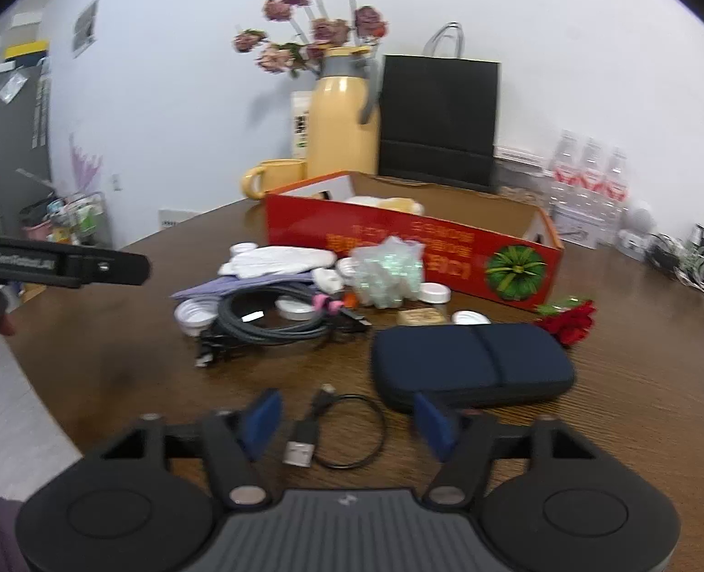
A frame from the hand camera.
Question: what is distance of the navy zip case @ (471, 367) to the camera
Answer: 187 millimetres.

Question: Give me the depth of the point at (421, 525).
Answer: 45 millimetres.

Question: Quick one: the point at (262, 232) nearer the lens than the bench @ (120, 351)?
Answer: No.

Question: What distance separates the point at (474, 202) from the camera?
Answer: 491 millimetres.

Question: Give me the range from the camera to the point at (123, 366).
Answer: 208 millimetres.

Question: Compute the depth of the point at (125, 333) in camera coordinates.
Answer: 244 millimetres.

